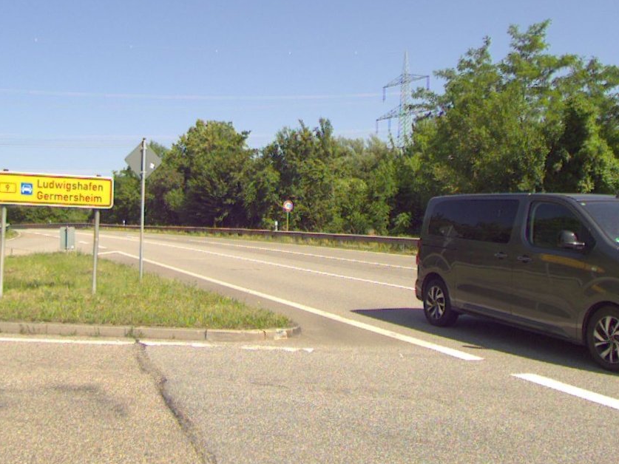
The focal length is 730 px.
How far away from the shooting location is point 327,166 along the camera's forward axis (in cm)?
4960

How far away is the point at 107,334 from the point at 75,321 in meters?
0.47

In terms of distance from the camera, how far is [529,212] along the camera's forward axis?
9.38 meters

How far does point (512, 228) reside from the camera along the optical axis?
30.8 feet

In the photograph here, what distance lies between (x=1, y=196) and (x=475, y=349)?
24.9 feet

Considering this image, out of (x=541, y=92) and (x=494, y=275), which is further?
(x=541, y=92)

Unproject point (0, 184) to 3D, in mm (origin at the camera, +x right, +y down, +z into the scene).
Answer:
(-5045, -744, 11327)

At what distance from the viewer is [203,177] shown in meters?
67.4

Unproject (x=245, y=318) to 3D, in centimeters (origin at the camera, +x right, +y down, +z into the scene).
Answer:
(-85, 108, 951)

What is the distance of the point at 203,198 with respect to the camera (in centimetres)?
6728

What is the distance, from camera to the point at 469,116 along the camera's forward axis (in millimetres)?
36915

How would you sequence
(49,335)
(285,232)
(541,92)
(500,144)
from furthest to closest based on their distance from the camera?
1. (285,232)
2. (541,92)
3. (500,144)
4. (49,335)

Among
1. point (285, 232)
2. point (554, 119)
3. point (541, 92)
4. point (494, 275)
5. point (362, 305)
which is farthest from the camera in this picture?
point (285, 232)

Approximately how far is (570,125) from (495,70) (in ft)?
47.8

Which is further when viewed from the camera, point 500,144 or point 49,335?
point 500,144

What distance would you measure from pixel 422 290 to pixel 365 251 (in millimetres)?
18031

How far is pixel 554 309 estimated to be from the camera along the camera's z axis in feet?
28.8

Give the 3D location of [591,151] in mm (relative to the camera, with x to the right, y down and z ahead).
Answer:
(10814, -3020, 30238)

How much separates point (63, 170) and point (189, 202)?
196 ft

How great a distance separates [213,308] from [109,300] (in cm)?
162

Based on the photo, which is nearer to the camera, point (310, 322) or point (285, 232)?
point (310, 322)

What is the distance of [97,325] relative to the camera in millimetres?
8879

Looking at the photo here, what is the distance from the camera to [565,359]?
331 inches
